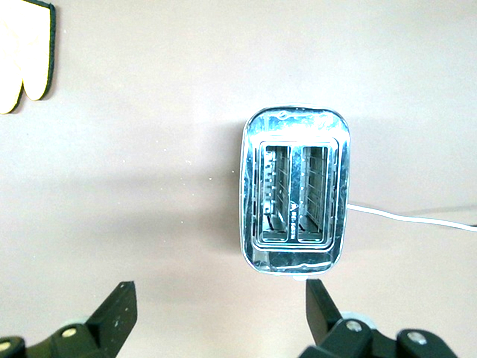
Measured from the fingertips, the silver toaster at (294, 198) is 27 cm away.
